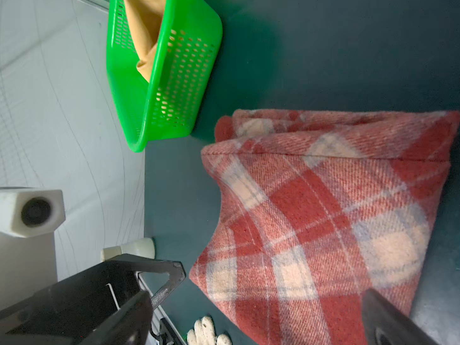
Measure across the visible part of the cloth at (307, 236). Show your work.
Real size ~ 18.6 cm
Endpoints: (216, 228), (426, 248)
Size in the image = sqrt((426 - 216)**2 + (248 - 228)**2) = 211 px
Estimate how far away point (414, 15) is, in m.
0.155
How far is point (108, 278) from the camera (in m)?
0.205
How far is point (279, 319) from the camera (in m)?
0.188
